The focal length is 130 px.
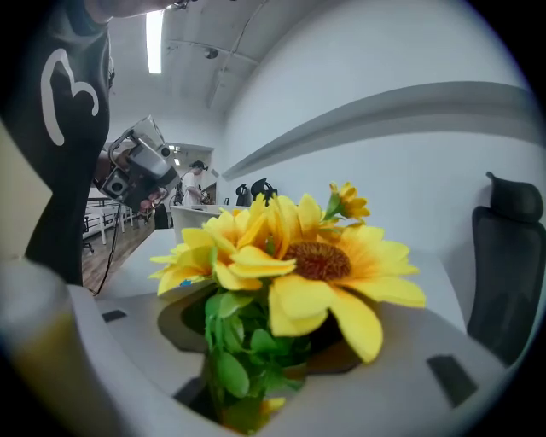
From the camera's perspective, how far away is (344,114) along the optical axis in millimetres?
570

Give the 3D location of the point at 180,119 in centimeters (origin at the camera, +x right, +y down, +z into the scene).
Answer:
(-183.6, -205.2, 198.0)

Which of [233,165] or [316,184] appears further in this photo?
[233,165]

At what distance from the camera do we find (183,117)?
2006 mm

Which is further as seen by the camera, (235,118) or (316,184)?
(235,118)

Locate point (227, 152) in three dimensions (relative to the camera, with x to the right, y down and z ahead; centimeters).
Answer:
(-78.3, -123.7, 223.6)

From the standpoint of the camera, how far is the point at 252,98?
135.1 cm

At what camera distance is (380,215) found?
1.779 feet

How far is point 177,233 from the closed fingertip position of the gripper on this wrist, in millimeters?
375

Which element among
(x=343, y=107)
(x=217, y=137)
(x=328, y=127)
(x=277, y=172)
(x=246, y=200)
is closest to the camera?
(x=343, y=107)

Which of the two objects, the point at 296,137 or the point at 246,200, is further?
the point at 246,200

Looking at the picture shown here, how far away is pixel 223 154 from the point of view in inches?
98.12

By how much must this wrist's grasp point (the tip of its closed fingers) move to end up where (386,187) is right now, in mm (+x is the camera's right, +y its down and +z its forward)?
(599, -205, 404)

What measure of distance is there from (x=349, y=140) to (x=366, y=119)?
0.164 m

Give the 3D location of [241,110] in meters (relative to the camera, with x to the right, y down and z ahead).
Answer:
(-0.418, -1.673, 1.655)

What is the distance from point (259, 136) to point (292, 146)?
41.7 centimetres

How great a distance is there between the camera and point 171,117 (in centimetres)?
186.2

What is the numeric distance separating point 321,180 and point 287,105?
69.5cm

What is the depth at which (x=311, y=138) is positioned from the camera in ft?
2.849

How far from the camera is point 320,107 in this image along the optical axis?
61.7 centimetres

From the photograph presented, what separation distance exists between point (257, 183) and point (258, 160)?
1.511 feet

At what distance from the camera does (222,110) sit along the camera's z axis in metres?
2.376

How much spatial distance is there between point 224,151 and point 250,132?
120.4 cm

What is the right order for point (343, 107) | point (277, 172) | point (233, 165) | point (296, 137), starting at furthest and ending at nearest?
1. point (233, 165)
2. point (277, 172)
3. point (296, 137)
4. point (343, 107)

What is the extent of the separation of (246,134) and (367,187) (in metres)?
1.529

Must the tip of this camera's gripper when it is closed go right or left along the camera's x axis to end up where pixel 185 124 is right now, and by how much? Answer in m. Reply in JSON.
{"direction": "left", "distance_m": 1.726}
